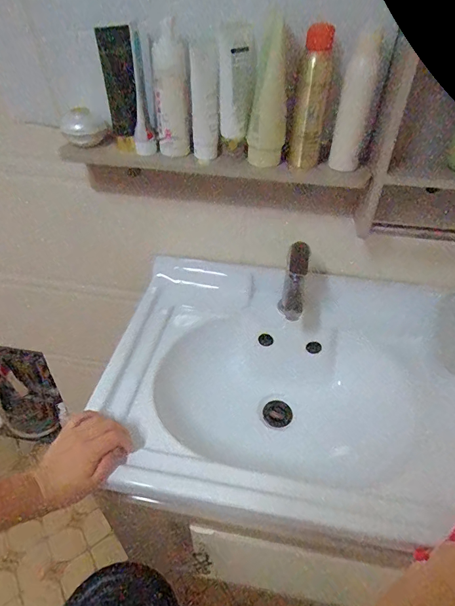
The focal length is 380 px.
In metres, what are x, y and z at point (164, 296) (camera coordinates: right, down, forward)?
(-0.127, -0.014, 0.754)

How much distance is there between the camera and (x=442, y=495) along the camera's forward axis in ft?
1.814

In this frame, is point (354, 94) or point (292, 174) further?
point (292, 174)

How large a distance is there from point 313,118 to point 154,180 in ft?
0.894

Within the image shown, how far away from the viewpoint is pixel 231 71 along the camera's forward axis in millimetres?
510

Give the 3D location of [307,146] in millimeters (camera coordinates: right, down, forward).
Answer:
(120, -234, 562)

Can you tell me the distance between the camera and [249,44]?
0.486m

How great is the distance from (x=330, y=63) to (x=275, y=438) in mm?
624

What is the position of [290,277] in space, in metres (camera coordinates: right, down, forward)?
(0.110, -0.044, 0.658)

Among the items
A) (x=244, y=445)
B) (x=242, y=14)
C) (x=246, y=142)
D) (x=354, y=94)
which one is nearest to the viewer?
(x=242, y=14)

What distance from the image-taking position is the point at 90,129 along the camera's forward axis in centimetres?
59.2

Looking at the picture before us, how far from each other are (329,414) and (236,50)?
2.023 feet

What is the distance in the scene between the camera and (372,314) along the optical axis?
2.334 ft

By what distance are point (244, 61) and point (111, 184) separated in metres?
0.293

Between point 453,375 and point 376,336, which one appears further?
point 376,336

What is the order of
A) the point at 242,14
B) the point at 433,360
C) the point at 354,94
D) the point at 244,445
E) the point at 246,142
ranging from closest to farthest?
the point at 242,14 → the point at 354,94 → the point at 246,142 → the point at 433,360 → the point at 244,445

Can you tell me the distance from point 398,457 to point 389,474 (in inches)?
1.31

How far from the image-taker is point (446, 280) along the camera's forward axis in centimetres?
64.0

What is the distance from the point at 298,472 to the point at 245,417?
138 millimetres

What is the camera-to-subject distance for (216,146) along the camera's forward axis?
1.929 feet

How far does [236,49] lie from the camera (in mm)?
486

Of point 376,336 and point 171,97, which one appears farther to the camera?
point 376,336

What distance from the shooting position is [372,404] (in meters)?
0.689
